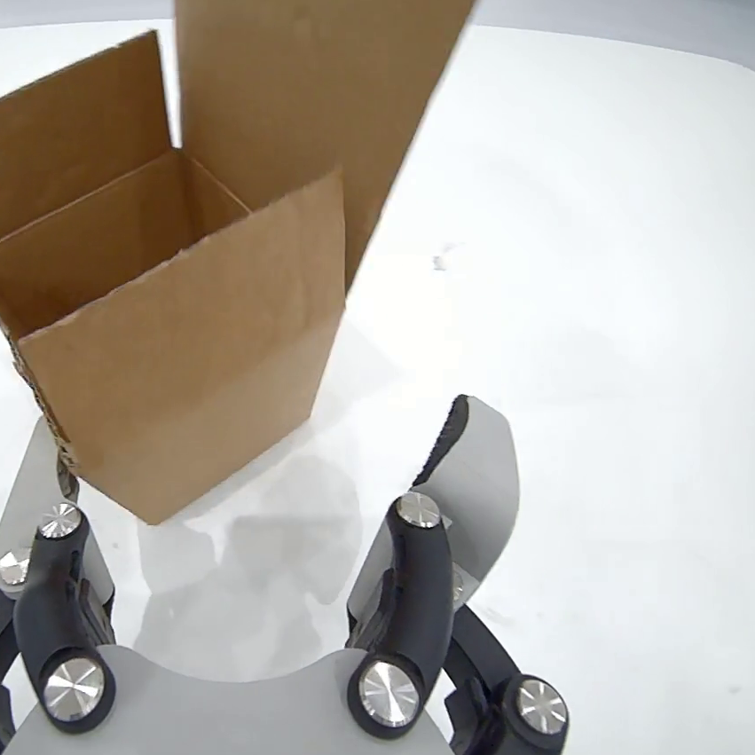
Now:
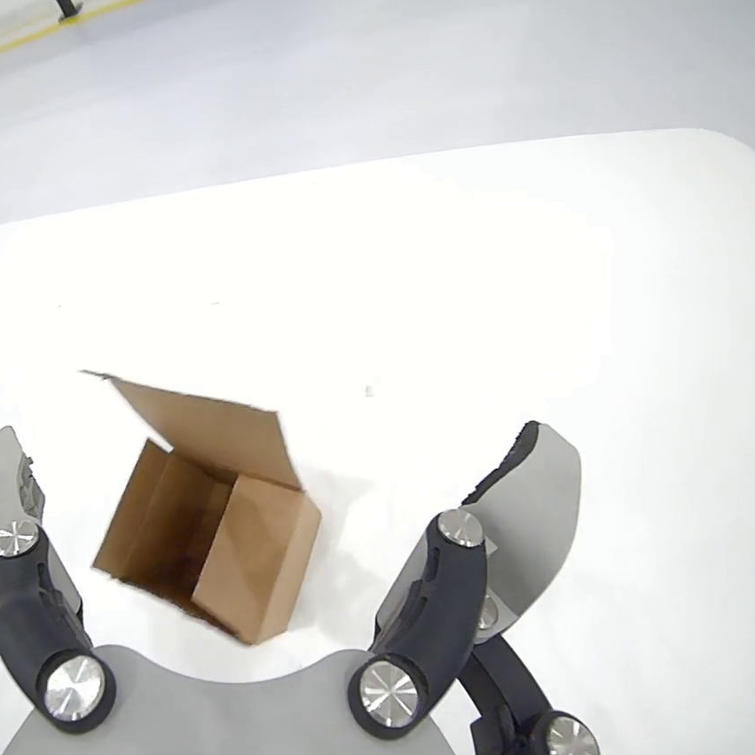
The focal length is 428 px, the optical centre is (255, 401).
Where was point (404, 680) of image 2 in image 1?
on the gripper
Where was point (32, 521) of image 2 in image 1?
on the gripper
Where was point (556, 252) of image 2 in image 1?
[621, 148]
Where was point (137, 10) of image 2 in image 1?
out of view
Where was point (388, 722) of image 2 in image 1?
on the gripper
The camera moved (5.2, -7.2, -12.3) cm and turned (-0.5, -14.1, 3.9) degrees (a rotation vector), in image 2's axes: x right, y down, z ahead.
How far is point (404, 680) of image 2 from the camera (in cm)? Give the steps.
Match in image 1: it moves with the camera, so can't triangulate
Depth by eye ~ 5.7 cm
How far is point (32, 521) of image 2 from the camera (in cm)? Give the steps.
Match in image 1: it moves with the camera, so can't triangulate
Depth by eye ~ 8.9 cm
